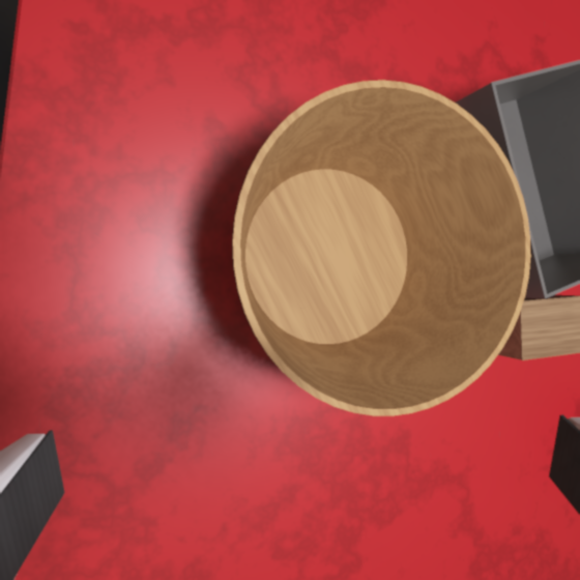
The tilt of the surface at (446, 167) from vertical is 14°.
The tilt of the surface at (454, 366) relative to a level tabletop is 77°.
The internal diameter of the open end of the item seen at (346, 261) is 15 cm.
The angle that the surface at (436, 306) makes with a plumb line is 14°.
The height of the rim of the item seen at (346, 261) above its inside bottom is 8 cm.
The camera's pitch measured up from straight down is 18°.
